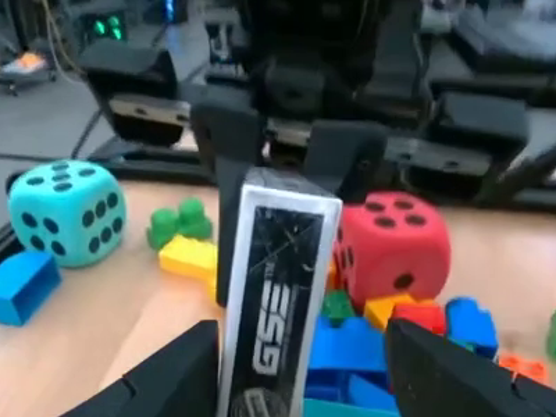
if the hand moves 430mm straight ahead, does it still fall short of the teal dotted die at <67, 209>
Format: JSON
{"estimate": false}
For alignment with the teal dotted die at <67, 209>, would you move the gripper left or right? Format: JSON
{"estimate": "left"}
